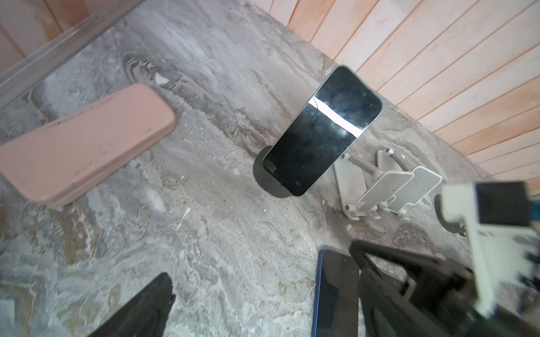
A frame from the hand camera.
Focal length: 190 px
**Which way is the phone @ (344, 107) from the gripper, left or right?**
Right.

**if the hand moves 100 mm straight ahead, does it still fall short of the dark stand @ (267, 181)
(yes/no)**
Yes.

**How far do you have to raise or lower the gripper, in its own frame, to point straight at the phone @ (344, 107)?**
Up by 54 mm.

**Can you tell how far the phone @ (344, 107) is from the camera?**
222 mm.

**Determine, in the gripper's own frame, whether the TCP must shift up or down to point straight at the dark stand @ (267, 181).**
Down.

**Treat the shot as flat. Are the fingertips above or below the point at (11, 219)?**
Below.

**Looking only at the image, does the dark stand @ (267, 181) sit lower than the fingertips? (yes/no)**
No.

